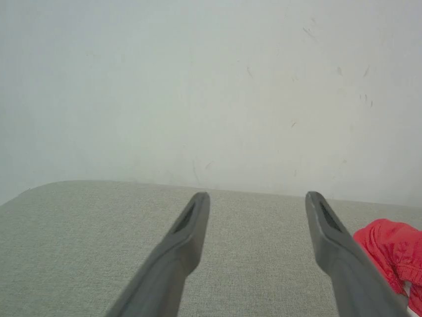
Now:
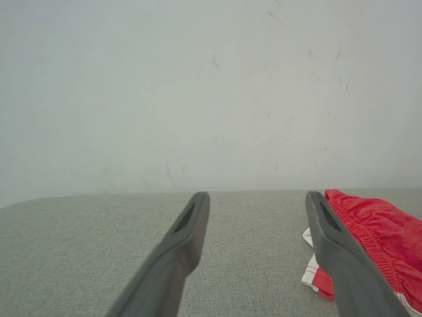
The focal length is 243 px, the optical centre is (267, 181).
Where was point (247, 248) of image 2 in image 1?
[265, 245]
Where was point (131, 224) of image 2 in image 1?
[161, 211]
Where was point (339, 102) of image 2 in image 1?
[362, 118]
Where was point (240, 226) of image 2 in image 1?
[259, 225]
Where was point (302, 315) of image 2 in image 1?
[312, 309]
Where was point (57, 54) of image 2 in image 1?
[108, 52]
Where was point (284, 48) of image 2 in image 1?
[315, 63]
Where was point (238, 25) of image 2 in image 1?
[274, 39]
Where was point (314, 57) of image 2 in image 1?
[343, 74]
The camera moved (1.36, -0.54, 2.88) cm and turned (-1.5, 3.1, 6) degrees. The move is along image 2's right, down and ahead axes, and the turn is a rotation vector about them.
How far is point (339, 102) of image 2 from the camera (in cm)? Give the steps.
In image 1: (362, 118)
Lens distortion: small
Without the rotation = (362, 118) rotated by (1.5, -3.1, -6) degrees = (341, 104)
Parallax in x = 341 - 339 = 2 px, too small to triangulate
Depth by eye ≈ 58.0 cm
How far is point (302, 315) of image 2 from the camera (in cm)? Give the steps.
In image 1: (312, 309)
Lens distortion: small
Without the rotation = (312, 309) rotated by (1.5, -3.1, -6) degrees = (311, 295)
Parallax in y = 295 - 315 = -20 px
Pixels from centre = 295 - 181 = 114 px
Depth = (focal length * move down - pixels from centre * move ahead) / parallax = (243 * (-0.54) - 114 * 2.88) / (-20) = (-131.22 - 328.32) / (-20) = -459.54 / (-20) = 23.0 cm
